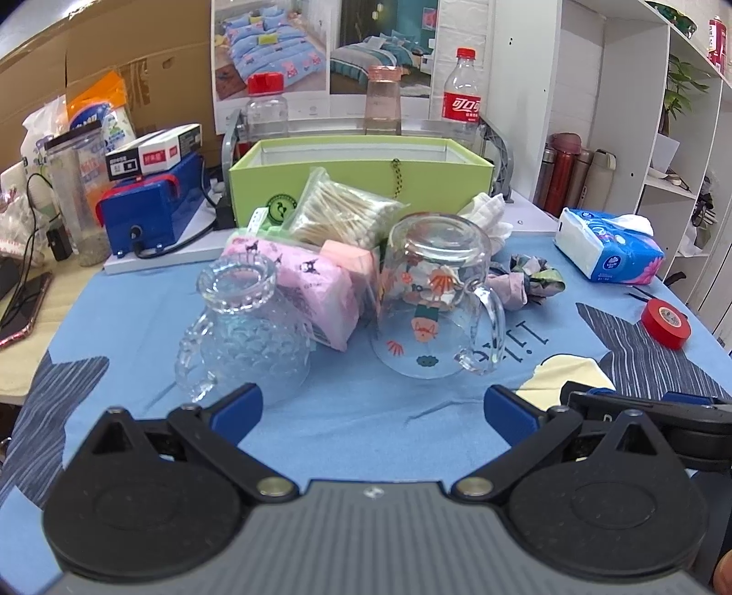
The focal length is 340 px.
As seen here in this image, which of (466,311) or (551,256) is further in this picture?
(551,256)

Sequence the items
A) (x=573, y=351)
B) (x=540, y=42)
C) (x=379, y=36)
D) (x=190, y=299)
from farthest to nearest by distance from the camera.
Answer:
(x=379, y=36) → (x=540, y=42) → (x=190, y=299) → (x=573, y=351)

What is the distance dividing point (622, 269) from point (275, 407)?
409 mm

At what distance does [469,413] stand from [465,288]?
3.38 inches

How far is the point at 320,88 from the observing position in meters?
0.509

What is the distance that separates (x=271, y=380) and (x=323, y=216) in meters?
0.131

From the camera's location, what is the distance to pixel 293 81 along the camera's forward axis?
1.601 ft

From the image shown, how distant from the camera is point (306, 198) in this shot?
27.2cm

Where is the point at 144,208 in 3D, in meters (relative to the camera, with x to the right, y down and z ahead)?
(-0.274, -0.114, 0.323)

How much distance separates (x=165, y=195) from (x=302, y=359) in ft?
0.896

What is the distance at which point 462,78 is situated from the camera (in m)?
0.441

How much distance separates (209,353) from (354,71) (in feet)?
1.793

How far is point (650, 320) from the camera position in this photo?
0.290 metres

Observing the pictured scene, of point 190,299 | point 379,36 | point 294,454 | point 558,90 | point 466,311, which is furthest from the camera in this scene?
point 558,90

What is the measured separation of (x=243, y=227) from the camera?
1.115 feet

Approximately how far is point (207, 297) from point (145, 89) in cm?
55.4

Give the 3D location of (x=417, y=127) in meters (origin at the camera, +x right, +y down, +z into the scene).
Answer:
(0.071, -0.308, 0.536)

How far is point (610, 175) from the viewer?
24.03 inches

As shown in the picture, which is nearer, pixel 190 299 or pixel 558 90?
pixel 190 299

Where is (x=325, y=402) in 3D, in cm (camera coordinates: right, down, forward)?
(-3.5, 6.7, 22.6)

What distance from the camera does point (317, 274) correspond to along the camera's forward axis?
215mm

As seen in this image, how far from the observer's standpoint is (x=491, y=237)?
1.161ft

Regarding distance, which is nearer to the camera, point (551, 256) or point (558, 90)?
point (551, 256)
